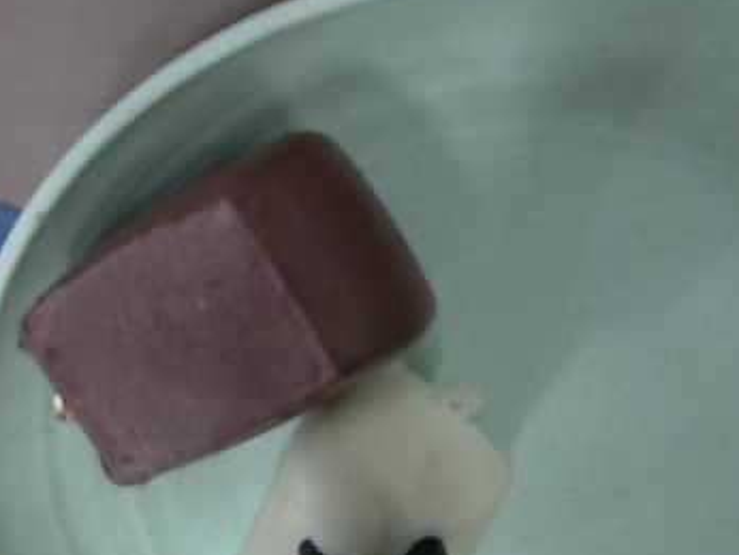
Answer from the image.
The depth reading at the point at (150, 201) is 16.2 cm.
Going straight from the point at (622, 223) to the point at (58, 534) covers 12.0 cm.
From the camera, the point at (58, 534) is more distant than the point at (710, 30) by 5.7 cm.
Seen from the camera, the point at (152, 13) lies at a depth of 15.9 cm.
